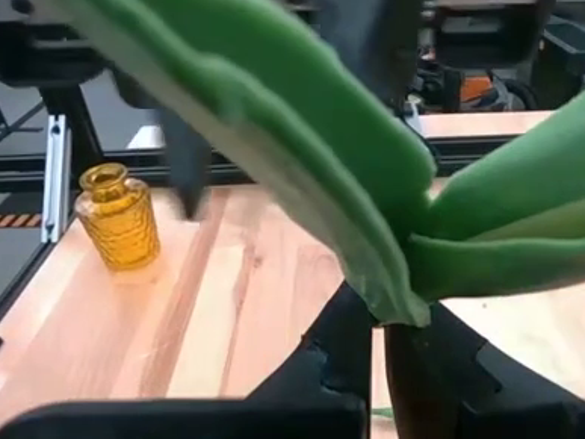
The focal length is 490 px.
1. What's the real length of the yellow vase located at (115, 212), longest dimension?
In the real world, the longest dimension of the yellow vase located at (115, 212) is about 111 millimetres.
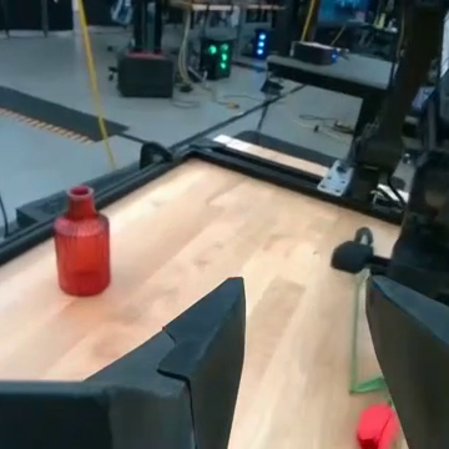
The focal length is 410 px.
2. What's the real length of the vase located at (80, 225), longest dimension?
In the real world, the longest dimension of the vase located at (80, 225) is about 131 millimetres.
